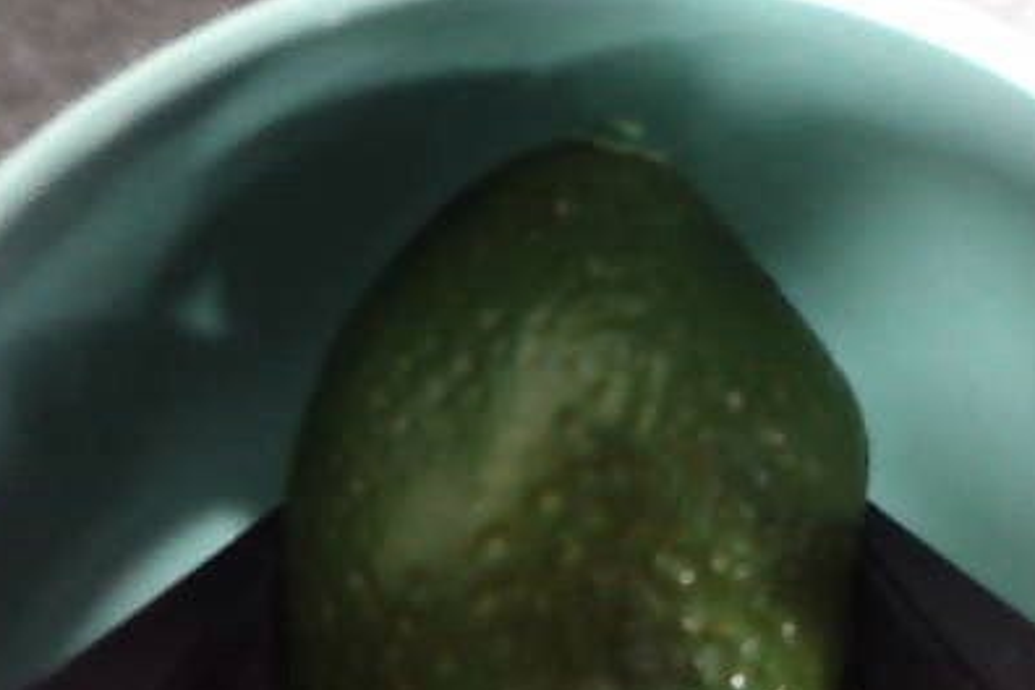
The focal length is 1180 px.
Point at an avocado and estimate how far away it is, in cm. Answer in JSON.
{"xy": [578, 479], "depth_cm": 8.7}
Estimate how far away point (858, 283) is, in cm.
14.2
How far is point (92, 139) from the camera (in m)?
0.09
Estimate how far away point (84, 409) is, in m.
0.11
